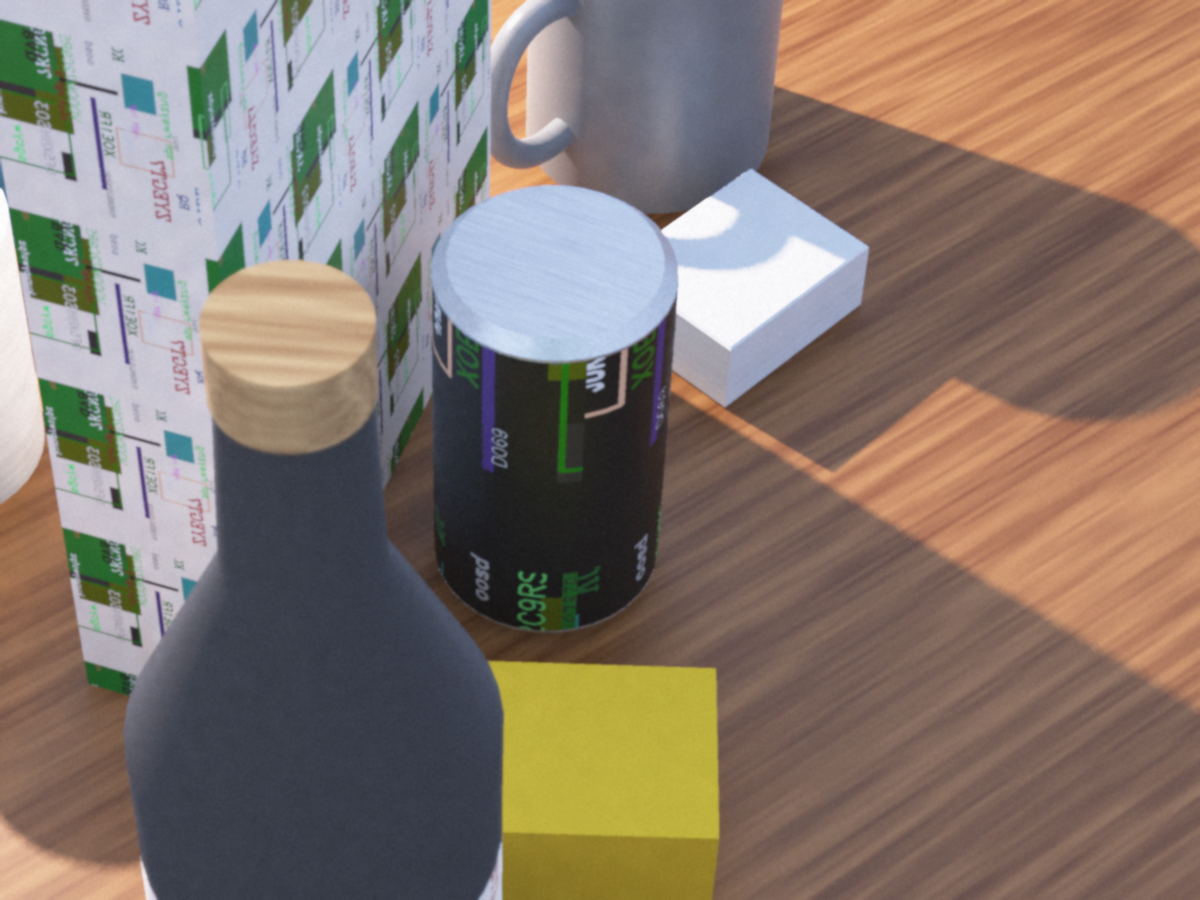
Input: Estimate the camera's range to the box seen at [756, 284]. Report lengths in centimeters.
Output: 87.7 cm.
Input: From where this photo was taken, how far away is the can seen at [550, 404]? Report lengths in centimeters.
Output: 73.9 cm.
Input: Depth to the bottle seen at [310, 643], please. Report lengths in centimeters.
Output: 51.7 cm.
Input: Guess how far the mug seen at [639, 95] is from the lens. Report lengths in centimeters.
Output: 89.8 cm.
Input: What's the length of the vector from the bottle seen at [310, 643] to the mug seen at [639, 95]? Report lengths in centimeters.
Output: 41.4 cm.
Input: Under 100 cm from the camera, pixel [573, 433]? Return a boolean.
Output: True
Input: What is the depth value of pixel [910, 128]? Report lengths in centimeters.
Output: 96.9 cm.
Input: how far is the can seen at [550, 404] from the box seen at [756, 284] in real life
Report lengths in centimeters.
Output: 15.6 cm.
